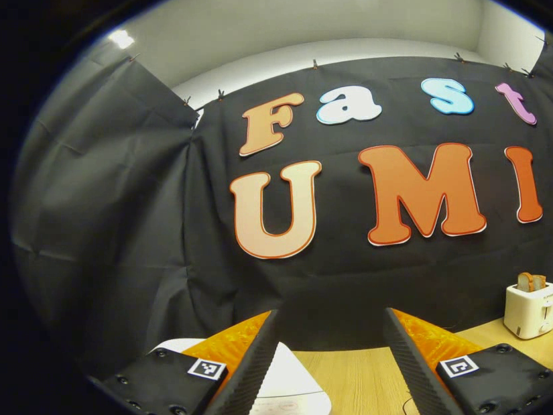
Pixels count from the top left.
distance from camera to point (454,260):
0.419 metres
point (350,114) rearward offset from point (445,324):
0.258 metres
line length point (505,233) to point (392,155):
0.438 metres
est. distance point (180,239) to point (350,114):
0.842 metres
